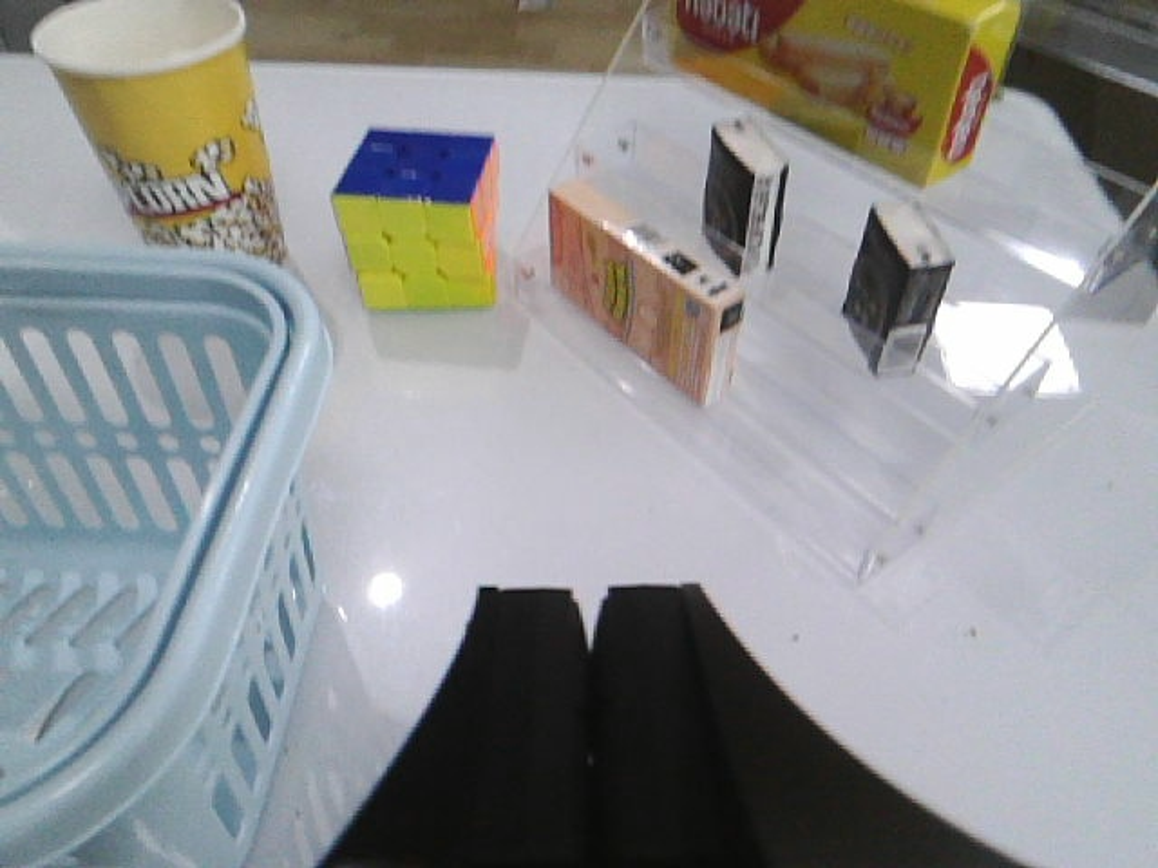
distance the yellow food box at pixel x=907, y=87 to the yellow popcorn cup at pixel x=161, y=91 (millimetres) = 394
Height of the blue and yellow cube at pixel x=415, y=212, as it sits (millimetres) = 92
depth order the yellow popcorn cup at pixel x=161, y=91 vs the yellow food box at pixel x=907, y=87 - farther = yellow popcorn cup
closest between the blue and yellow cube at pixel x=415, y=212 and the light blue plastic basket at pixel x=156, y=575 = light blue plastic basket
